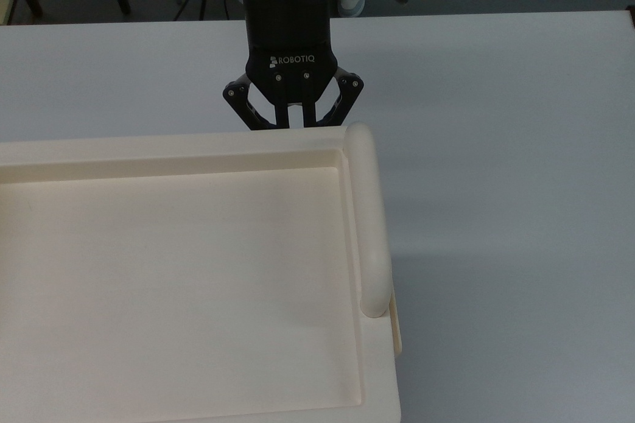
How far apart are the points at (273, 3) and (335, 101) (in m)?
0.111
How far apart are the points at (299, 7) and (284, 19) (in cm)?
1.6
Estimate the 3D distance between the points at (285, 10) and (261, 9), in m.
0.021
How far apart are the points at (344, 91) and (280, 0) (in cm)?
10.0
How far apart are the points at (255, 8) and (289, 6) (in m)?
0.030
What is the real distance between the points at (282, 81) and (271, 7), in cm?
6.5
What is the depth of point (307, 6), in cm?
44.9
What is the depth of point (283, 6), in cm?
44.4
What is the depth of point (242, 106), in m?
0.499
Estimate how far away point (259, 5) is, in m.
0.450
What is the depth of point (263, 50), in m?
0.470
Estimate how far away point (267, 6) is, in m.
0.447
